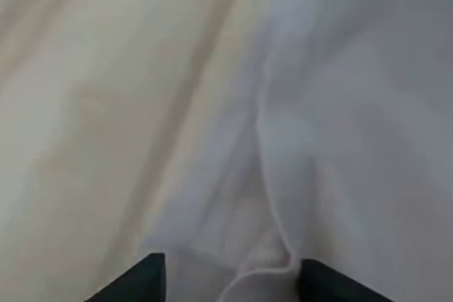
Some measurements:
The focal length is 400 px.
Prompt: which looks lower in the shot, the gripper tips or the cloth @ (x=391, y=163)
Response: The gripper tips

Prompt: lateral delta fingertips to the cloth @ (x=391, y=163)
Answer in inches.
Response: 2.1 inches right

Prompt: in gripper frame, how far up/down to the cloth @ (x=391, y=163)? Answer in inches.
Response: 0.9 inches up

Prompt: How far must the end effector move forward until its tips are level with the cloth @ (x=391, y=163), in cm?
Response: About 3.1 centimetres

